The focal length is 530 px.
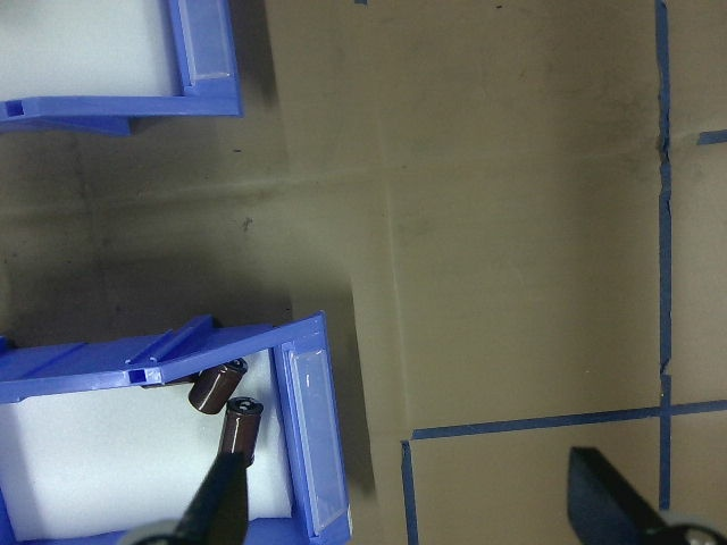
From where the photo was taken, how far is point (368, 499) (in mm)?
489

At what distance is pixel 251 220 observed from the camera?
43.8 centimetres

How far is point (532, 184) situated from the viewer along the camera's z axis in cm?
42.9

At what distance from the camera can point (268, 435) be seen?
441mm

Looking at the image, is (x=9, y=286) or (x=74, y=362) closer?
(x=74, y=362)

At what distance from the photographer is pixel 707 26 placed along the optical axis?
40.5 centimetres

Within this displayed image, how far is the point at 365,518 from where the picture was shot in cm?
49.5

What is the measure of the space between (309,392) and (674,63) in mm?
380

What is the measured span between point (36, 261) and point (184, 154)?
0.17 metres

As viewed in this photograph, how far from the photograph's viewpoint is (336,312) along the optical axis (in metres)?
0.45

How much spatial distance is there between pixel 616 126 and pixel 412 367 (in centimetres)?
26.0

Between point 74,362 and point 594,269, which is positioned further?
point 594,269

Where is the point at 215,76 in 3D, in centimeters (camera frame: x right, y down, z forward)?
(-10.5, -13.5, 36.2)

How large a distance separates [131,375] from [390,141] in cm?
25.6

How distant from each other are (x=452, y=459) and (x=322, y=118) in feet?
1.05

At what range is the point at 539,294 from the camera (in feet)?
1.47

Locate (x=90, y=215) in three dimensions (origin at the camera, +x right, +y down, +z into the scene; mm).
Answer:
(-236, -48, 445)

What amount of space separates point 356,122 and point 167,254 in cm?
19.4

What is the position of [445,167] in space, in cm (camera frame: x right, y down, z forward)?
(6.3, -8.5, 42.7)

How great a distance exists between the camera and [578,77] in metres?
0.41
